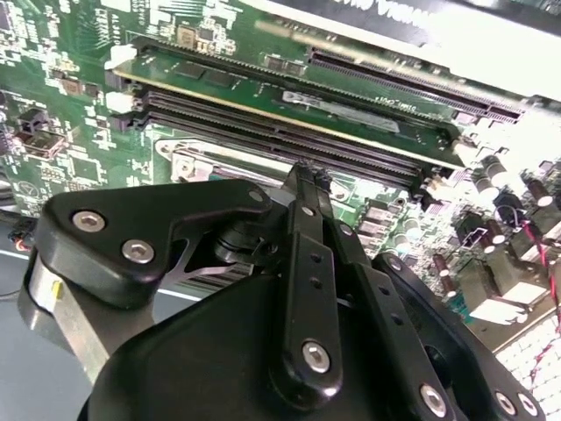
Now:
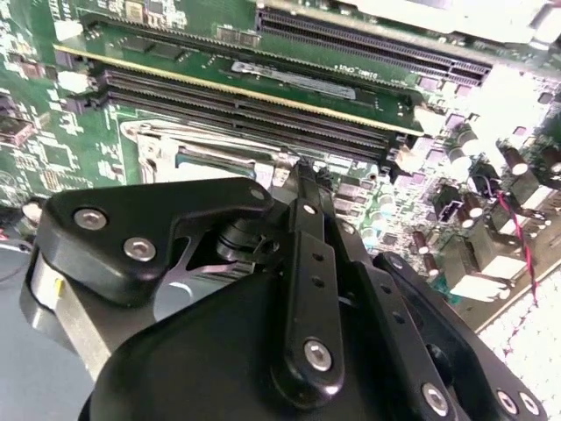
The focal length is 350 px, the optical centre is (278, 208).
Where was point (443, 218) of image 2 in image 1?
[466, 244]
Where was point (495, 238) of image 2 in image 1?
[515, 264]
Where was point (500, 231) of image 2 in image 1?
[520, 257]
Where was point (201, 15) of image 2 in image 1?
[250, 43]
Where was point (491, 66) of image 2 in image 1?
[527, 107]
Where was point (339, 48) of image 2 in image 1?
[382, 82]
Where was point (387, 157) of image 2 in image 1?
[421, 186]
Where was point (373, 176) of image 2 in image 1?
[401, 201]
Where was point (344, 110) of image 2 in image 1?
[392, 144]
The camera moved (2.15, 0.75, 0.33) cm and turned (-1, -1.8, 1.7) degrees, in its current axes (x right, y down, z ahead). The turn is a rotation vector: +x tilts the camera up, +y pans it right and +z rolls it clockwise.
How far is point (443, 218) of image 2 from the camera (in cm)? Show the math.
Match in image 1: (466, 244)
Lens distortion: small
Without the rotation = (466, 244) rotated by (1, 1.8, -1.7) degrees = (481, 233)
Shift in x = 481 - 443 = 38 px
Pixels from centre = 481 - 278 = 203 px
Depth = (focal length * move right - pixels from centre * move ahead) / shift = (350 * 2.15 - 203 * 0.33) / 38 = (752.5 - 66.99) / 38 = 685.51 / 38 = 18.0 cm
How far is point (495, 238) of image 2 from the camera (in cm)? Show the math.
Match in image 1: (515, 264)
Lens distortion: small
Without the rotation = (515, 264) rotated by (1, 1.8, -1.7) degrees = (532, 252)
Shift in x = 532 - 495 = 37 px
Pixels from centre = 532 - 278 = 254 px
Depth = (focal length * move right - pixels from centre * move ahead) / shift = (350 * 2.15 - 254 * 0.33) / 37 = (752.5 - 83.82) / 37 = 668.68 / 37 = 18.1 cm
